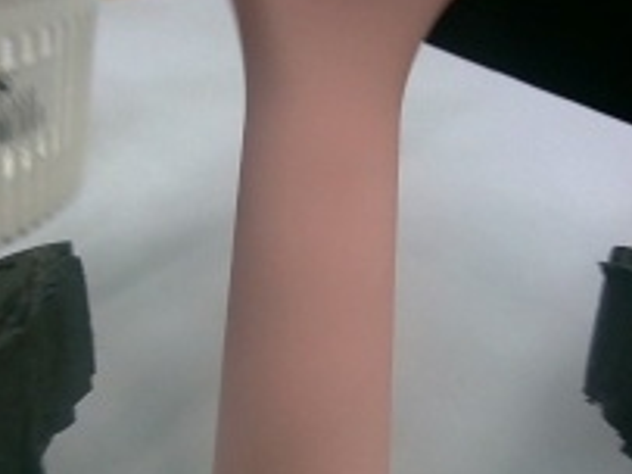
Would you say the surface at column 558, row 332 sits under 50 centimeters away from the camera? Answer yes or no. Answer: yes
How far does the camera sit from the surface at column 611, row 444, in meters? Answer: 0.243 meters
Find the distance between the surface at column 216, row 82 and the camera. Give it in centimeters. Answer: 42.2 centimeters
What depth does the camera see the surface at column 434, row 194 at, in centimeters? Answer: 36.4 centimeters
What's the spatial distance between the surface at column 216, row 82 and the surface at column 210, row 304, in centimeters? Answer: 20.8 centimeters
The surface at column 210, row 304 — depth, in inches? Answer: 10.0 inches
